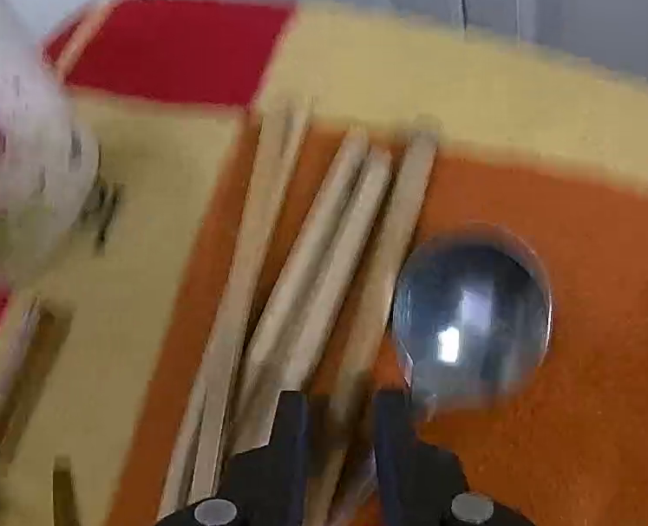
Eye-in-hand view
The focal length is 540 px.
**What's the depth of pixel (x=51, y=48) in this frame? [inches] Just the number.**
10.3

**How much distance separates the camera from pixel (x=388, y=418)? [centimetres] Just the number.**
10.6

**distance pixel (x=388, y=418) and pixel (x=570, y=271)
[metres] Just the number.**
0.065

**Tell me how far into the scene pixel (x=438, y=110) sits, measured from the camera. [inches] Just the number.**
6.4

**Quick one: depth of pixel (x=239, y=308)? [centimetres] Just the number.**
14.8

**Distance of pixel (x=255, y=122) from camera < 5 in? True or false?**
false

